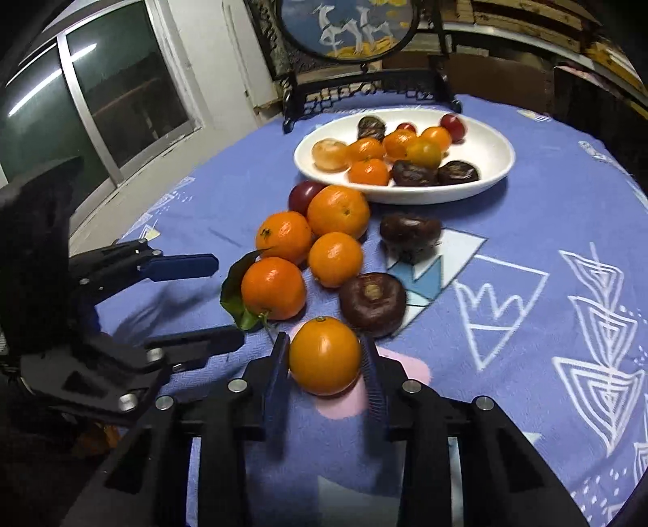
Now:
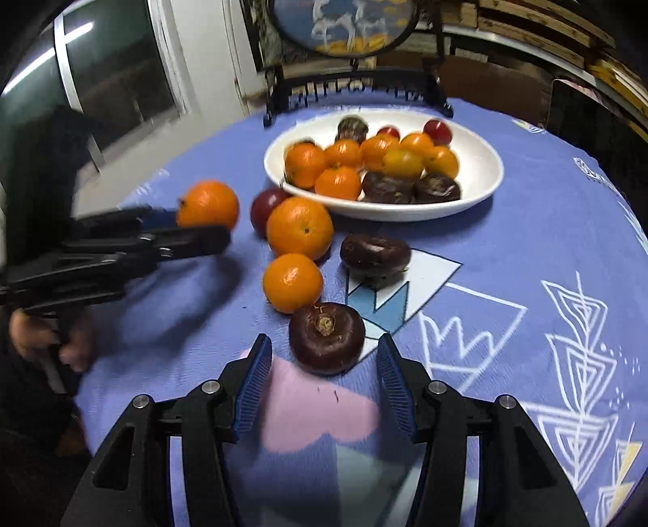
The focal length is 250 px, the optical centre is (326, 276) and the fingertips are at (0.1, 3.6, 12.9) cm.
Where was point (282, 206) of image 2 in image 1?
[321, 194]
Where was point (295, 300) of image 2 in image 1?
[340, 274]
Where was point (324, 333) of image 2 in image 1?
[372, 298]
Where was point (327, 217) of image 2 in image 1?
[363, 201]
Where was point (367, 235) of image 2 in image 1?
[403, 213]
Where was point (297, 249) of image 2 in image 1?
[338, 228]
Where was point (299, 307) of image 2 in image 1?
[344, 281]
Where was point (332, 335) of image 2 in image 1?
[380, 298]
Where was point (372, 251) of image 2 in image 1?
[410, 225]
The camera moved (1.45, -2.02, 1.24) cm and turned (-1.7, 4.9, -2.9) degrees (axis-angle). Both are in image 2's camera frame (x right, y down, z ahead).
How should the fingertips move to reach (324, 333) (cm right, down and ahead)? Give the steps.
Match in image 1: (372, 298)
Lens distortion: small
With the camera's turn undone = (372, 298) rotated by (1.7, -4.9, 2.9) degrees = (349, 292)
Shift in y = 292 − 333 = -41 px
Pixels from centre = 292 − 276 = 16 px
Depth = (focal length × move down − pixels from centre × move ahead) / shift = (250 × (-2.02) − 16 × 1.24) / (-41) = (-505 − 19.84) / (-41) = -524.84 / (-41) = 12.8 cm
Right of the camera = (x − centre x) × depth / focal length = (324 − 326) × 12.8 / 250 = -0.1 cm
Down from the camera = (y − centre y) × depth / focal length = (333 − 276) × 12.8 / 250 = 2.9 cm
Offset = (right, down, depth) − fingertips = (-0.1, 2.9, 12.8) − (0.1, 3.6, 12.9) = (-0.2, -0.7, -0.1) cm
Between the fingers? yes
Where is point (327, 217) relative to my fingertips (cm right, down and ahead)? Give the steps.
Match in image 1: (363, 201)
Lens distortion: too large to triangulate
Depth by eye ≈ 16.5 cm
Right of the camera = (x − centre x) × depth / focal length = (327 − 326) × 16.5 / 250 = 0.1 cm
Down from the camera = (y − centre y) × depth / focal length = (217 − 276) × 16.5 / 250 = -3.9 cm
Offset = (right, down, depth) − fingertips = (0.1, -3.9, 16.5) − (0.1, 3.6, 12.9) = (0.0, -7.5, 3.6) cm
Between the fingers? no
